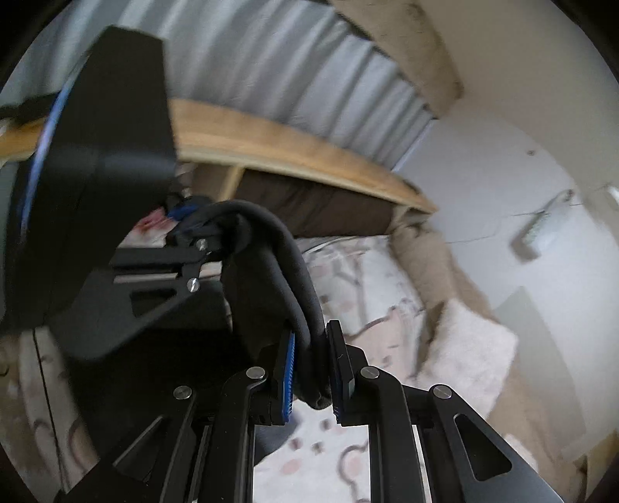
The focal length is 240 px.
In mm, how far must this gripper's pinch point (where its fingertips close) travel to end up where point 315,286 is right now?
501

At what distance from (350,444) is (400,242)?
2.257 feet

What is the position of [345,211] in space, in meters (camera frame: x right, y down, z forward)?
(0.094, -0.150, 0.647)

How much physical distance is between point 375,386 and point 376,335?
560mm

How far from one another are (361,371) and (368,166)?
0.768m

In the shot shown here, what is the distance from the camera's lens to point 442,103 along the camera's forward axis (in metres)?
0.827

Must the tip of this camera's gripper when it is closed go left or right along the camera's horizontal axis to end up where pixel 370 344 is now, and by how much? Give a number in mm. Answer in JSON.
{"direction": "right", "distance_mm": 149}

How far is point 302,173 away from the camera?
422mm

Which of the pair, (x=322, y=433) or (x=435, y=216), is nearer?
(x=322, y=433)

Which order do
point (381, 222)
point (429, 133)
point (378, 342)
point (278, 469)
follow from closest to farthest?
point (278, 469) → point (378, 342) → point (381, 222) → point (429, 133)

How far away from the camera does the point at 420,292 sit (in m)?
0.800

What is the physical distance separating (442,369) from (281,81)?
94.7cm

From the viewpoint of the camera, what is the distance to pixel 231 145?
0.297 metres

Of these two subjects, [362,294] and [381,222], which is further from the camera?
[381,222]

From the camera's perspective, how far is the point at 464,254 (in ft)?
3.187

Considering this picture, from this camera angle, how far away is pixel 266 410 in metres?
0.064

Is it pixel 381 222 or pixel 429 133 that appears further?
pixel 429 133

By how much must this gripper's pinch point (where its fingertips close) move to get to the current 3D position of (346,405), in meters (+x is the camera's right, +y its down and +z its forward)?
(0.010, 0.009, -0.062)

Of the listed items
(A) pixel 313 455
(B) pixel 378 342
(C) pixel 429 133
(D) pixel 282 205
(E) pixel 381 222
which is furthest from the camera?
(C) pixel 429 133

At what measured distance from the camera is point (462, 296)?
2.732 feet

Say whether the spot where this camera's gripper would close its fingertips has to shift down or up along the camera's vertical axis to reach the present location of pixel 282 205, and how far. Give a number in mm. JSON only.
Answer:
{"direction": "up", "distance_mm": 165}

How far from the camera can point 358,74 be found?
581 millimetres

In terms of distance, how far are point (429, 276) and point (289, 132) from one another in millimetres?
657

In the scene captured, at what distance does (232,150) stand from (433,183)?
1.061 meters

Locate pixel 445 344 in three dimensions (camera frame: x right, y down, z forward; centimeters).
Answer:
(41.4, 24.4, 63.2)

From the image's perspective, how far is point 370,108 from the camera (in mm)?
724

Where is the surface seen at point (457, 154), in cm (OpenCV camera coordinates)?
(71.2, -54.2, 91.7)
